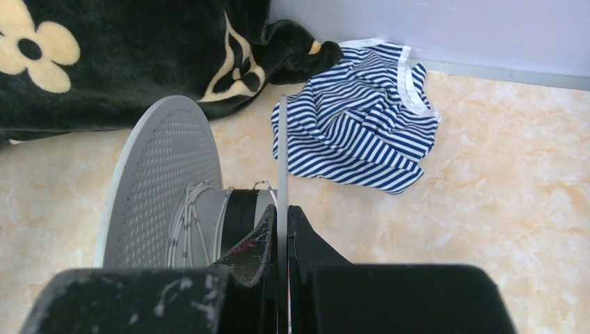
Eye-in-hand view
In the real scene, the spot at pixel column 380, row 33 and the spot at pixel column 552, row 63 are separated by 10 in, point to point.
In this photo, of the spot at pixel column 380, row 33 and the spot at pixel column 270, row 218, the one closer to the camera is the spot at pixel column 270, row 218.
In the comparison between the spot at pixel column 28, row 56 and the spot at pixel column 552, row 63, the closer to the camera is the spot at pixel column 28, row 56.
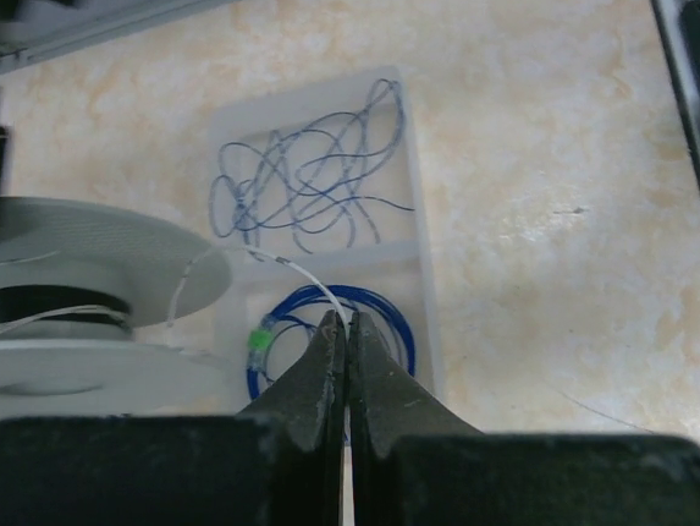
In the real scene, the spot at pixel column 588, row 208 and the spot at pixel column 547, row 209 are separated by 1 in, point to point.
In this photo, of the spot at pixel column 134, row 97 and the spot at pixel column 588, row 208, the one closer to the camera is the spot at pixel column 588, row 208.
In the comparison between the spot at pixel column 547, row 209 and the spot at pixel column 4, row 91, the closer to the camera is the spot at pixel column 547, row 209.
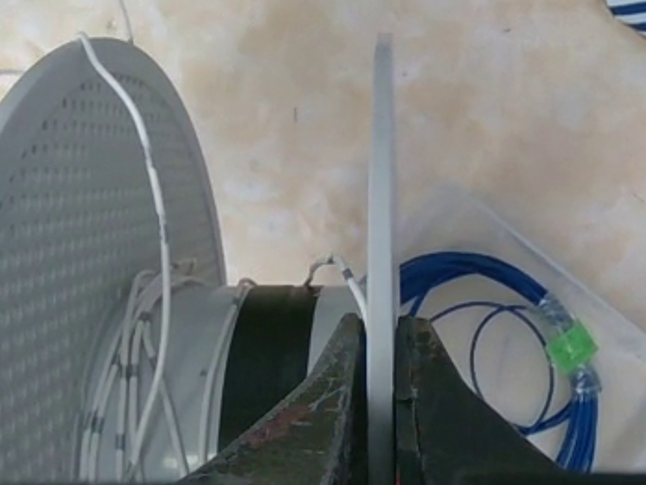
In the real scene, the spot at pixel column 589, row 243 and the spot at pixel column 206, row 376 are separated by 10 in, point to point.
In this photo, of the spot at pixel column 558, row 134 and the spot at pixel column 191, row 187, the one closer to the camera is the spot at pixel column 191, row 187.
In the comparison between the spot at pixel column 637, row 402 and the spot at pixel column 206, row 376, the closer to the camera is the spot at pixel column 206, row 376.
